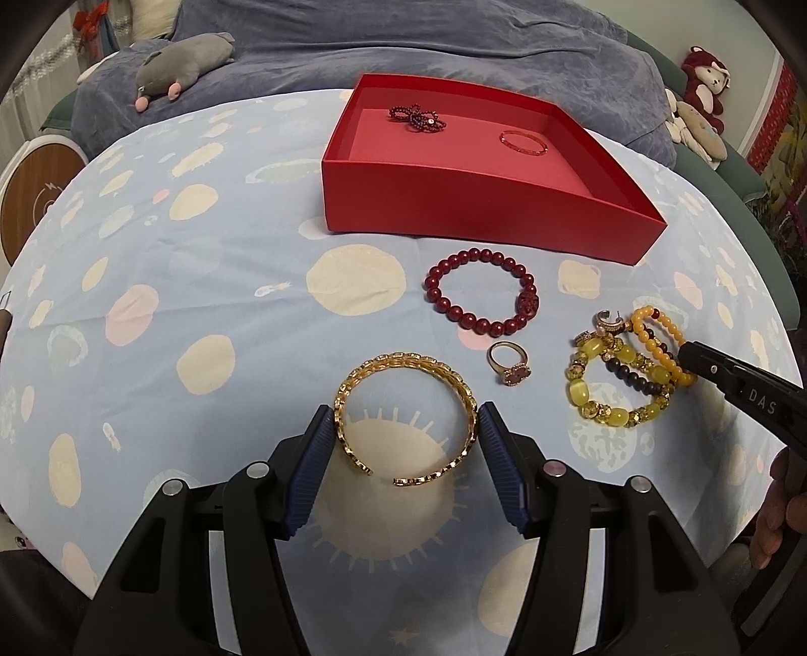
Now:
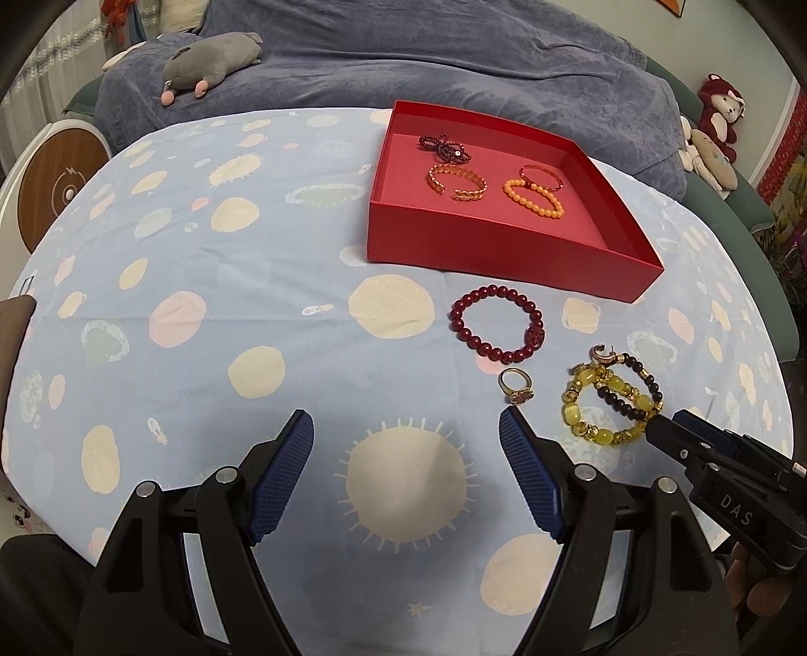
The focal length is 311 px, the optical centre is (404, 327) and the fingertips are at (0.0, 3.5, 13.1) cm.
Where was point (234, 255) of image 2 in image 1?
[189, 241]
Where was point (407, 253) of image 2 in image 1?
[373, 219]
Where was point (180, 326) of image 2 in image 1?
[133, 321]
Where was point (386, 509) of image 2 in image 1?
[356, 521]
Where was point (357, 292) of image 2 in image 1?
[317, 266]
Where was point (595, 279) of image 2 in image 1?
[592, 238]
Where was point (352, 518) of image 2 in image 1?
[314, 533]
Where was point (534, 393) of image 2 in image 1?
[531, 370]
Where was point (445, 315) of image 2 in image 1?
[419, 285]
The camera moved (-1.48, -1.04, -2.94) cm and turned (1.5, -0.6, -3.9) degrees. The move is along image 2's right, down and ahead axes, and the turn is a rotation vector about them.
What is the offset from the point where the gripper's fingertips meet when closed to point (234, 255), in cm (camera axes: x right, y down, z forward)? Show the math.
Same point in image 1: (189, 241)
Lens distortion: too large to triangulate
Depth ≈ 20.4 cm
Right of the camera ≈ -12.8 cm
Down from the camera ≈ -5.4 cm
From the fingertips = (right, down, depth) - fingertips = (-12.8, -5.4, 20.4) - (0.0, 3.5, 13.1) = (-12.8, -8.9, 7.3) cm
Is that point where the fingertips would close? no
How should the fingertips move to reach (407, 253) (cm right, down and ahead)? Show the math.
Same point in image 1: (373, 219)
Lens distortion: too large to triangulate
Depth ≈ 20.3 cm
Right of the camera = (x - centre x) · depth / focal length = (407 - 404) · 20.3 / 311 = 0.2 cm
Down from the camera = (y - centre y) · depth / focal length = (253 - 327) · 20.3 / 311 = -4.8 cm
From the fingertips = (right, down, depth) - fingertips = (0.2, -4.8, 20.3) - (0.0, 3.5, 13.1) = (0.2, -8.3, 7.2) cm
Is that point where the fingertips would close? no
